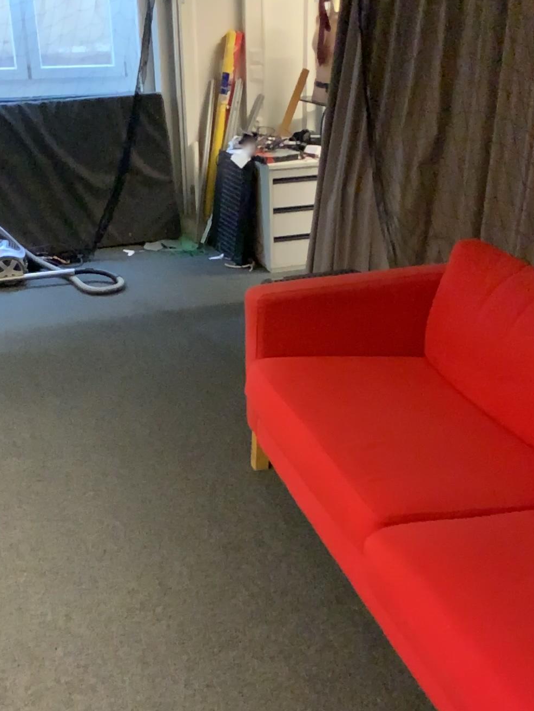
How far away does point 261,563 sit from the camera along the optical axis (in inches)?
94.7

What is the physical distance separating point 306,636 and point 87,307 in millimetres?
2731

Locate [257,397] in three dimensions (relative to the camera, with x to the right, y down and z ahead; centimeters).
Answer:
(-3, 12, 251)

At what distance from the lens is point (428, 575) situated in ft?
5.52

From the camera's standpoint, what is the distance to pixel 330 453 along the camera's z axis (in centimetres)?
212

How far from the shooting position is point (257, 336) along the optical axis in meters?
2.64

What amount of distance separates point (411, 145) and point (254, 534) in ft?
5.84

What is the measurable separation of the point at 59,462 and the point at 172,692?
1190 millimetres

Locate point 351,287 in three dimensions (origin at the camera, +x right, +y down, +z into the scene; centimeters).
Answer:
(26, -21, 269)

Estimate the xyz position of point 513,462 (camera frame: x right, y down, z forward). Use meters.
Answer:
(0.63, 0.27, 2.17)

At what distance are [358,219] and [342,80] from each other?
24.4 inches

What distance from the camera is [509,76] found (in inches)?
118

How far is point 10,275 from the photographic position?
4821 millimetres

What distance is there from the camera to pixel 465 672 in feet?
4.78

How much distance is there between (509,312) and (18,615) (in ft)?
5.13

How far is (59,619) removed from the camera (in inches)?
85.9

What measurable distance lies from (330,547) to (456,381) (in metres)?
0.75

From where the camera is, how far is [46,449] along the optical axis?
3027mm
